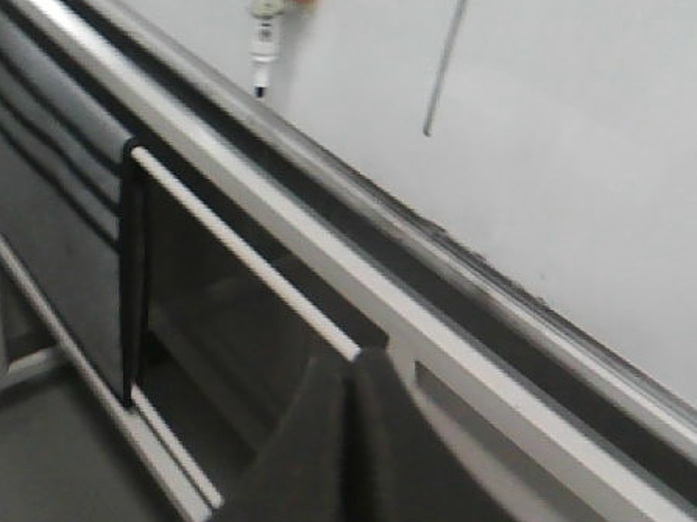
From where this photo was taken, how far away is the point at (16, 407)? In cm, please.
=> 133.8 cm.
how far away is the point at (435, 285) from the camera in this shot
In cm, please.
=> 36.7 cm from the camera.
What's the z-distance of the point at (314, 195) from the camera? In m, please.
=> Close to 0.422 m.
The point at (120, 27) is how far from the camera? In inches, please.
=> Approximately 21.0 in.
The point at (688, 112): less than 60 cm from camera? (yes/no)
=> yes
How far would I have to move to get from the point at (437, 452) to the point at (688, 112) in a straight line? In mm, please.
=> Estimated: 199 mm.
